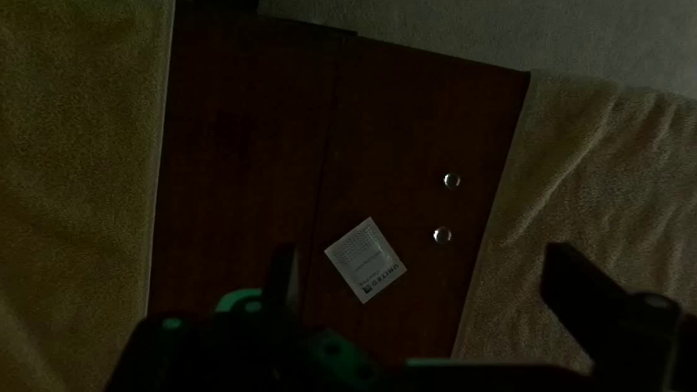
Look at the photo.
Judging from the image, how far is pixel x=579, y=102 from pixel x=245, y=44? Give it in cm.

A straight line from pixel x=579, y=102 to pixel x=245, y=44 would be 38.7 cm long.

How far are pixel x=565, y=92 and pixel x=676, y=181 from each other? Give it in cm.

The vector from pixel x=565, y=92 to pixel x=676, y=181 has a length of 20.9 cm.

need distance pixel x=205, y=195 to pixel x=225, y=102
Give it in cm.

In the real scene, pixel x=205, y=195 and pixel x=225, y=102 are separated by 9.4 cm, point to point.

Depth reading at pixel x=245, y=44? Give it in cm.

The distance from the camera to pixel x=245, y=44 is 44.6 cm.

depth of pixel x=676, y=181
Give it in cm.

Pixel x=676, y=181 is at a depth of 60.5 cm.

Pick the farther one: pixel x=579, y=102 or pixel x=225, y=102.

Ranking pixel x=579, y=102 and pixel x=225, y=102 by depth, the farther comes out as pixel x=579, y=102.

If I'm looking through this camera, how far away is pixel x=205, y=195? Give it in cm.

The distance from the camera to pixel x=205, y=195 comes out to 45.8 cm.

